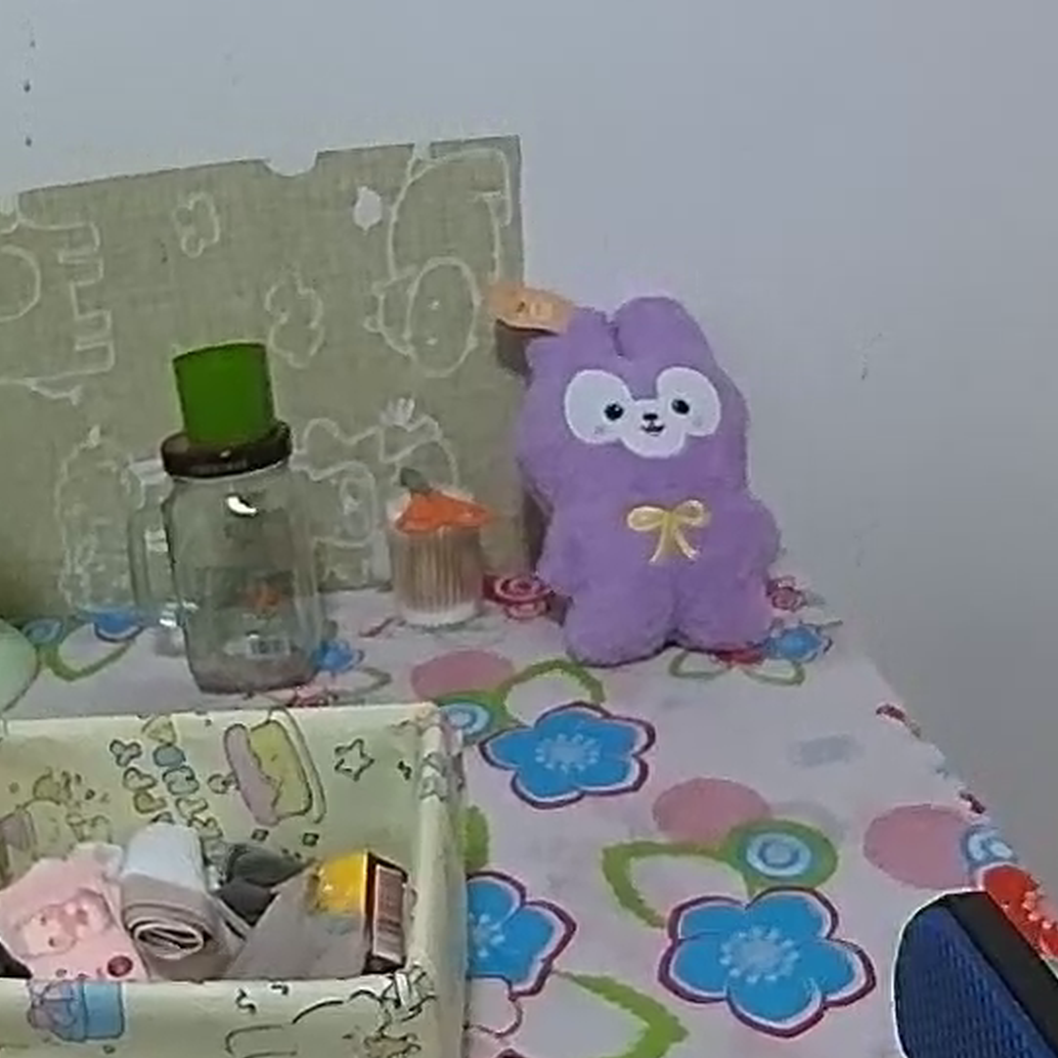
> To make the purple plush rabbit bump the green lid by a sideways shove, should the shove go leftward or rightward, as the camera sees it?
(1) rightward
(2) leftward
(2)
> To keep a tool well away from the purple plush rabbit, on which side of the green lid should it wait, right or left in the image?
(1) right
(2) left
(2)
